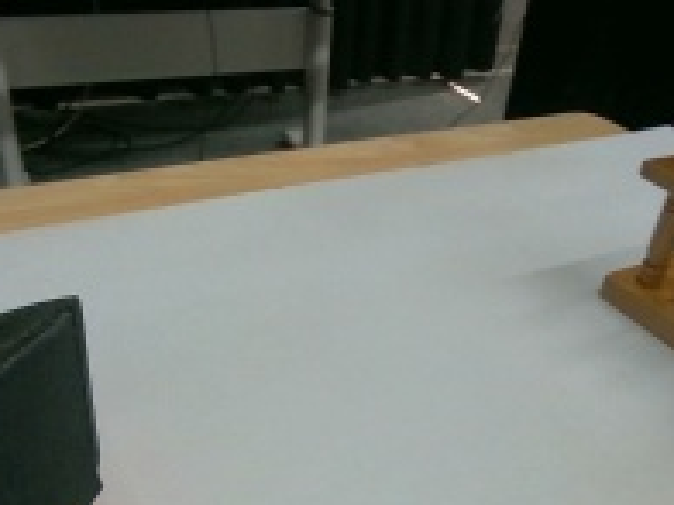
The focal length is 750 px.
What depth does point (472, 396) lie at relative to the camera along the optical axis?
341 mm

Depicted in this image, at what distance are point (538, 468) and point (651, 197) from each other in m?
0.318

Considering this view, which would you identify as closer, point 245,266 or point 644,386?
point 644,386

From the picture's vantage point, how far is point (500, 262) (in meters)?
0.449

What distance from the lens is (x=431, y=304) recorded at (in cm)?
40.4

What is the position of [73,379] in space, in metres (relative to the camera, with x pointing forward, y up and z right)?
(0.082, -0.014, -0.028)

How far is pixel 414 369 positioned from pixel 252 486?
0.103 metres

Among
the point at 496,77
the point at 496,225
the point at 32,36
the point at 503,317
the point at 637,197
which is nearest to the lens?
the point at 503,317

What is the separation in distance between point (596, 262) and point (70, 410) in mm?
422

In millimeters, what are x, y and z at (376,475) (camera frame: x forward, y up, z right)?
(295, -90, 16)

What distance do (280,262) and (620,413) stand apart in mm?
201

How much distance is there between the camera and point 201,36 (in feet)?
5.967

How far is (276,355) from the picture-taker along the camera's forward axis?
356 millimetres

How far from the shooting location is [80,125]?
6.999ft

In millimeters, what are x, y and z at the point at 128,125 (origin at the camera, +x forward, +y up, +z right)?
(2166, 352, -577)

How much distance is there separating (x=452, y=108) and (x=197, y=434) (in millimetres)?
2319

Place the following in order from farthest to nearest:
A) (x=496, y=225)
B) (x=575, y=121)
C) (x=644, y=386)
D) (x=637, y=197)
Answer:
(x=575, y=121) > (x=637, y=197) > (x=496, y=225) > (x=644, y=386)

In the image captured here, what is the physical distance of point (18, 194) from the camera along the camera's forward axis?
1.683 ft

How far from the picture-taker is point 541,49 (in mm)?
1567

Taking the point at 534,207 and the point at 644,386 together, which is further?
the point at 534,207

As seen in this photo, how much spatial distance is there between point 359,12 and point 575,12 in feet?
3.588

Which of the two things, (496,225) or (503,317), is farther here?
(496,225)

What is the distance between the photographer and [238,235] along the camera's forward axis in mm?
452
